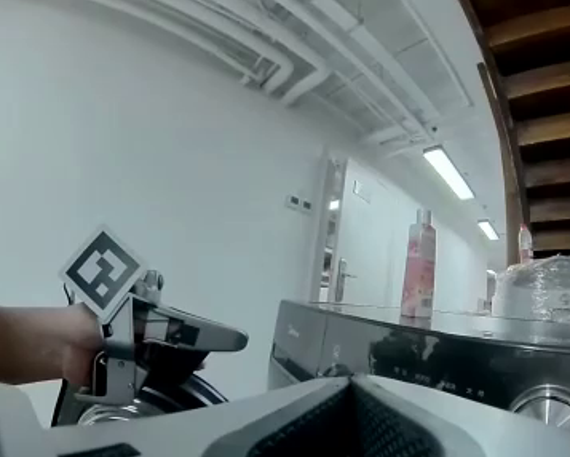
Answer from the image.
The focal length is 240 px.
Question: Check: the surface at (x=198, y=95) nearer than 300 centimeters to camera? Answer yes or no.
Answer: yes

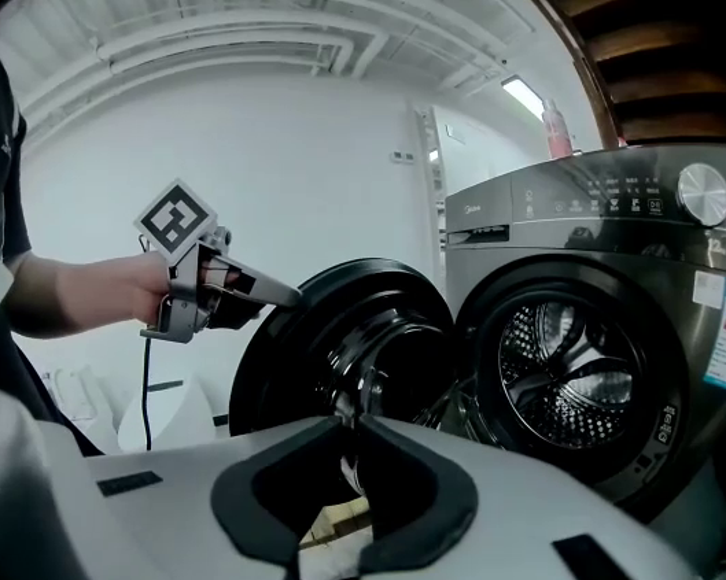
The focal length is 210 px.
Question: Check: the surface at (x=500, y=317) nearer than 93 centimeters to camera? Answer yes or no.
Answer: yes

